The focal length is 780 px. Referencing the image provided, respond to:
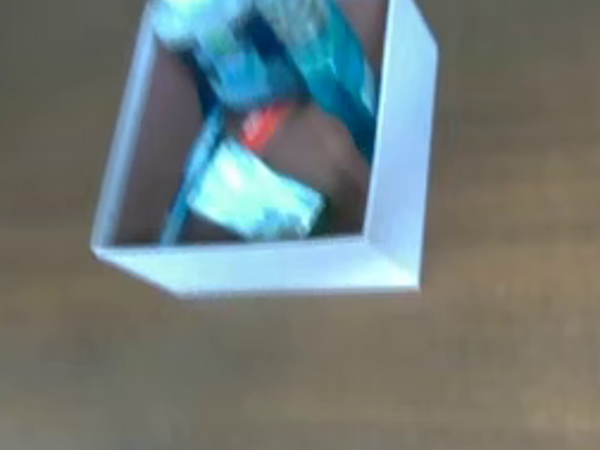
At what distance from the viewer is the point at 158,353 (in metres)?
0.59

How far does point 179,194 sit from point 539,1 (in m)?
0.30

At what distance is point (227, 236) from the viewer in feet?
1.95

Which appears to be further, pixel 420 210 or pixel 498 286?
pixel 420 210

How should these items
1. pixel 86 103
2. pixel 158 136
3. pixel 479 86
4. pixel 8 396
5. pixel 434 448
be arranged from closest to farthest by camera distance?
pixel 434 448, pixel 479 86, pixel 158 136, pixel 8 396, pixel 86 103

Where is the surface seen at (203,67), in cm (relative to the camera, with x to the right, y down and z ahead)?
(-6.2, -10.7, 55.9)

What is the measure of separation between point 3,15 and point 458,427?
62.4 cm

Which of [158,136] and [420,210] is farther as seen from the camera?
[158,136]

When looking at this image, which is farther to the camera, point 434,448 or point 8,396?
point 8,396

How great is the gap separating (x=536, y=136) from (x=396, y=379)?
191 millimetres

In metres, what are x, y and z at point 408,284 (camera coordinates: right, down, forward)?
(0.074, 0.040, 0.515)

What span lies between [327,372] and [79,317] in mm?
221

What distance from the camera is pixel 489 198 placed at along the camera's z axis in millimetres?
515

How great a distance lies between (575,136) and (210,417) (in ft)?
1.04

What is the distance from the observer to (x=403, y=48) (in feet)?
1.68

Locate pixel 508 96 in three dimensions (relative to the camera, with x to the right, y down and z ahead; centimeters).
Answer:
(14.9, -9.2, 53.8)

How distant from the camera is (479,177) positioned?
1.722 feet

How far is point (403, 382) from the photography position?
19.49 inches

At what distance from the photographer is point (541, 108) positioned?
0.52 metres

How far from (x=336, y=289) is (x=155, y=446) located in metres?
0.17

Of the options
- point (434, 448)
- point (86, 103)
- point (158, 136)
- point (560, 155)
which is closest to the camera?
point (434, 448)

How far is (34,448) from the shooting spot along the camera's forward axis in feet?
2.01

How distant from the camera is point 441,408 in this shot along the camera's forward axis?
1.562 feet
